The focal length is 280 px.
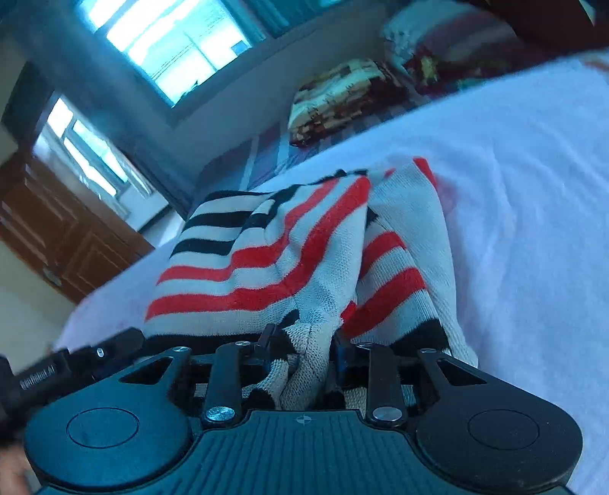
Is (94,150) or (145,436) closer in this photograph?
(145,436)

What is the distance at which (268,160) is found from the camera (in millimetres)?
1201

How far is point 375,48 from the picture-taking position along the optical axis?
1216 millimetres

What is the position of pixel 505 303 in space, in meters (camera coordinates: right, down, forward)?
(0.105, 0.021, 0.119)

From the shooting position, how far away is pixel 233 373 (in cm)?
7.4

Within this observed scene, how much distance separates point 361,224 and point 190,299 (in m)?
0.112

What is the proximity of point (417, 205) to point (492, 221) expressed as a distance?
53 millimetres

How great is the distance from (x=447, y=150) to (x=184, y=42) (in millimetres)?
1937

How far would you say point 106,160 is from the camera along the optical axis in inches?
119.56

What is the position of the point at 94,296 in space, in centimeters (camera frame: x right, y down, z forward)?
(-52.3, 8.3, 56.3)

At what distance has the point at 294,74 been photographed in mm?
1350

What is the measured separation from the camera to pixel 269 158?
120.9cm

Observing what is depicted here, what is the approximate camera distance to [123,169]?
301.1cm

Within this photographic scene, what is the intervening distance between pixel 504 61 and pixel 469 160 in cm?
98.9

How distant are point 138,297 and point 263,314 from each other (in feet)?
1.046

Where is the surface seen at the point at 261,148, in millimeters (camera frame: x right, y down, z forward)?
(-220, -592, 1373)

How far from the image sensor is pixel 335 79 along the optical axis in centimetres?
104.5

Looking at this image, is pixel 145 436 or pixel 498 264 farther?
pixel 498 264

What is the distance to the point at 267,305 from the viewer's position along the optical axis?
5.76 inches

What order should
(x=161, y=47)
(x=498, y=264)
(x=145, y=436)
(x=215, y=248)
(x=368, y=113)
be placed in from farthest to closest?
(x=161, y=47), (x=368, y=113), (x=215, y=248), (x=498, y=264), (x=145, y=436)

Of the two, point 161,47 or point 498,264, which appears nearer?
point 498,264

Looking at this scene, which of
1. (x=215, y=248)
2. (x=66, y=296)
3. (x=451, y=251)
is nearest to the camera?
(x=451, y=251)

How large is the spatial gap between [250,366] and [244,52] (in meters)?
1.756
